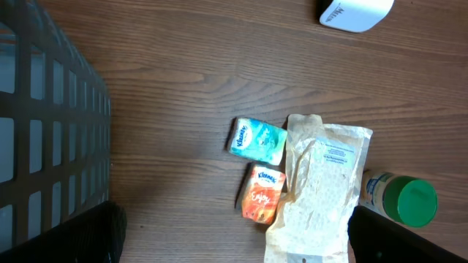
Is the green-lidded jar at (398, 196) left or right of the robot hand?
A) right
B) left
A
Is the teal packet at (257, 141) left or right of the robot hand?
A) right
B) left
A
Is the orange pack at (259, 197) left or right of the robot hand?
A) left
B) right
B
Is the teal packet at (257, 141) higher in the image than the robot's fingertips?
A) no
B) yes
B
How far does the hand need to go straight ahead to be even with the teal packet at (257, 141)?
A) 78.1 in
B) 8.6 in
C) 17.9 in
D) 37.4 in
B
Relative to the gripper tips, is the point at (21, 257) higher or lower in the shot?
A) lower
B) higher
A
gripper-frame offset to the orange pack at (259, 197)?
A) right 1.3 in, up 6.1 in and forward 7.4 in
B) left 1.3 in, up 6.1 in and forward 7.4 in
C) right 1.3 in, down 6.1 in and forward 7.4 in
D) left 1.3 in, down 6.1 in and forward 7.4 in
C
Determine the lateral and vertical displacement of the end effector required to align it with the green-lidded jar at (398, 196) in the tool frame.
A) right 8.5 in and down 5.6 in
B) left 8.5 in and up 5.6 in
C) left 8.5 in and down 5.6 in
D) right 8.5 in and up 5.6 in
A
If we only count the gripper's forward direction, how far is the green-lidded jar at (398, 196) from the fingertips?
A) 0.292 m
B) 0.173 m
B
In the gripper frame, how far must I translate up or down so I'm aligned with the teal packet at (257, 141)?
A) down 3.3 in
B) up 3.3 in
A
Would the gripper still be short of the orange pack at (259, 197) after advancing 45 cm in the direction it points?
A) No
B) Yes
A
